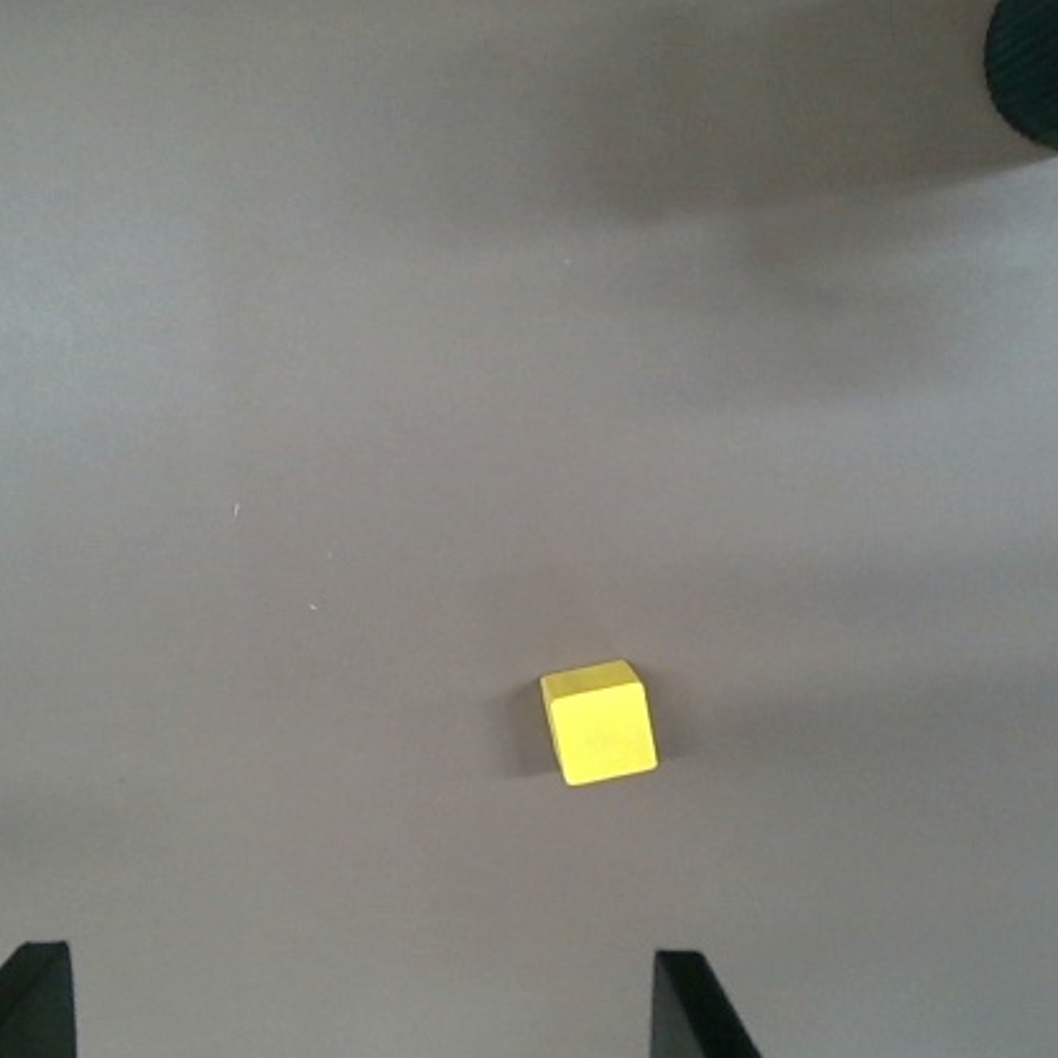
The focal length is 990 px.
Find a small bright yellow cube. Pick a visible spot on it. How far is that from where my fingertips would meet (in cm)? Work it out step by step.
Where the fingertips would meet: at (372, 974), depth ~ 16.4 cm
Small bright yellow cube: at (592, 702), depth ~ 51.6 cm
Forward = object depth - fingertip depth = 51.6 - 16.4 = 35.2 cm
Right of the fingertips ~ 9.2 cm
Down from the fingertips ~ -1.5 cm
Total distance = sqrt(forward**2 + right**2 + down**2) = sqrt(35.2**2 + 9.2**2 + (-1.5)**2) = 36.4 cm
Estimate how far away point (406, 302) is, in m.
0.515
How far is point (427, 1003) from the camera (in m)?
0.605
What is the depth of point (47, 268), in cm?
51.1
